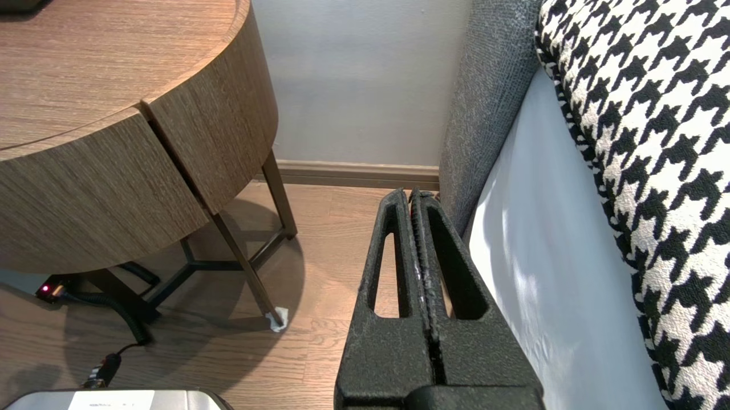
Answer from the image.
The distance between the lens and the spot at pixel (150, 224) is 34.3 centimeters.
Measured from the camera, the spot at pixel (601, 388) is 21.7 centimeters away.
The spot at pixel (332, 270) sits 81.9 centimeters from the camera.
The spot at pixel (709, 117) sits 13.0 centimeters from the camera.
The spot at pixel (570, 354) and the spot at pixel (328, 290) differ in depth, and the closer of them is the spot at pixel (570, 354).
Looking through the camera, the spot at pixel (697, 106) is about 13.5 centimeters away.
